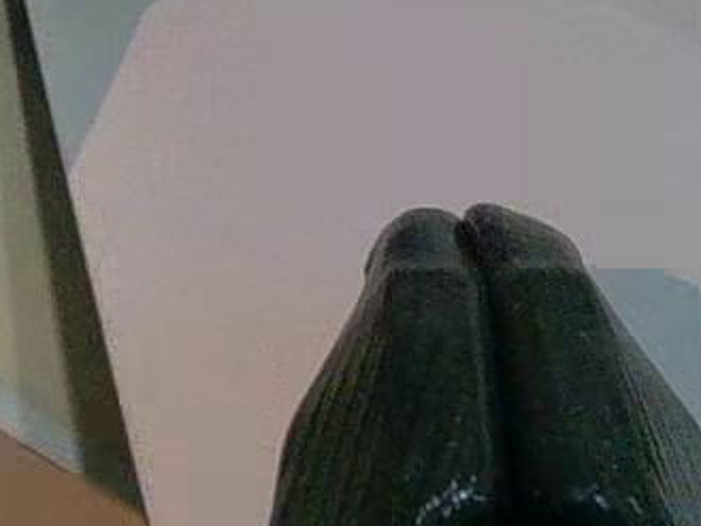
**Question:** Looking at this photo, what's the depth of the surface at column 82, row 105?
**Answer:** Around 33 cm

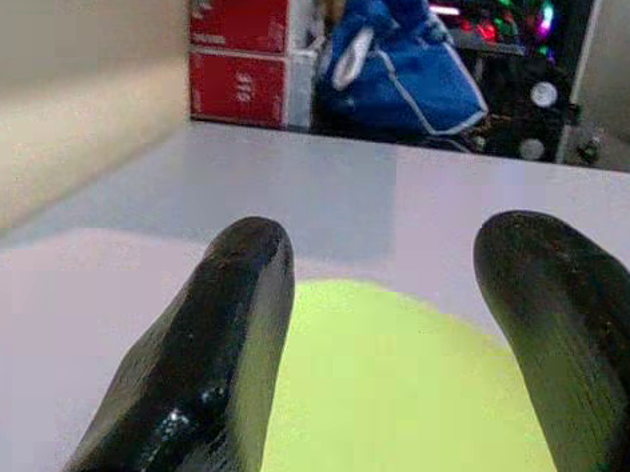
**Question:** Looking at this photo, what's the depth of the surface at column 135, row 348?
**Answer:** Around 7 cm

